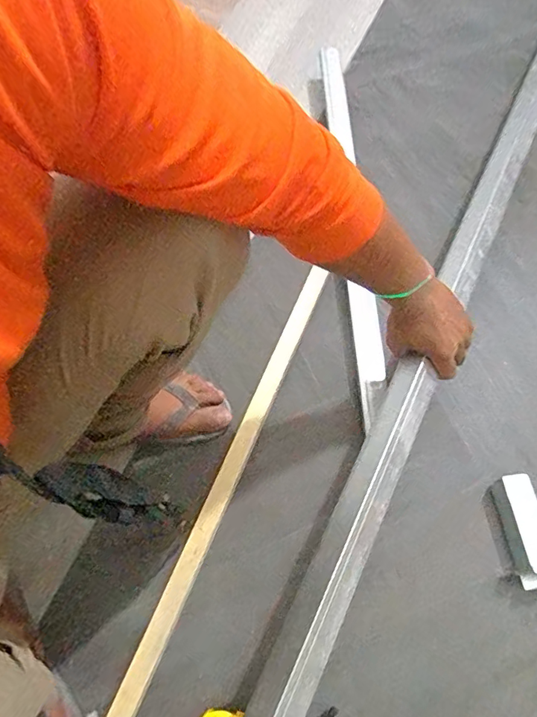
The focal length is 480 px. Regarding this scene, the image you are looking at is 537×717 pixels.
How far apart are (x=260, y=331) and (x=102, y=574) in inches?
16.26

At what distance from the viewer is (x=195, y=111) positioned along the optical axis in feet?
0.953

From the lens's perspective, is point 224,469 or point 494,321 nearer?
point 224,469

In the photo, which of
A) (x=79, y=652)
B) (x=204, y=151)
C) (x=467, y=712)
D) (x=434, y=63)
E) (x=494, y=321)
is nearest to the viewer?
(x=204, y=151)

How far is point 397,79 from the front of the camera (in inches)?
40.46

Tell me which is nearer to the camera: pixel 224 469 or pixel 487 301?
pixel 224 469

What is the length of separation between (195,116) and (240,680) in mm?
577

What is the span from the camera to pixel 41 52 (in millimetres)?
220

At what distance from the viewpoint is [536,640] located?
536mm

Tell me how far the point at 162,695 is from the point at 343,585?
0.276 m

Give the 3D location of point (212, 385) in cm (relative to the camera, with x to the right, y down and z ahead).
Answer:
(-7.9, 4.4, 70.9)

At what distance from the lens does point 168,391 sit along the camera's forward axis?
68.0 cm

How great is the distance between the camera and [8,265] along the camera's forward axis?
0.266 m

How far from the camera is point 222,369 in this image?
31.01 inches

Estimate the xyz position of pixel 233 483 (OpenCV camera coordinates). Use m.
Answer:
(-0.046, 0.171, 0.642)

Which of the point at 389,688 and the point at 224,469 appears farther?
the point at 224,469

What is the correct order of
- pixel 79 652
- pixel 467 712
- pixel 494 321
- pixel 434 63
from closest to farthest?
pixel 467 712 → pixel 79 652 → pixel 494 321 → pixel 434 63

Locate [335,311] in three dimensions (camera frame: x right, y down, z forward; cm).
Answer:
(10.7, -6.9, 76.3)

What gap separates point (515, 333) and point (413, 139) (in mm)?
459

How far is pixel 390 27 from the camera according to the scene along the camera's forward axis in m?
1.193

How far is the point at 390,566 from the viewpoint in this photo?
60.0cm

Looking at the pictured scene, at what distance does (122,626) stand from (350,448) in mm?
368

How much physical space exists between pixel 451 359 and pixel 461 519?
21.9cm
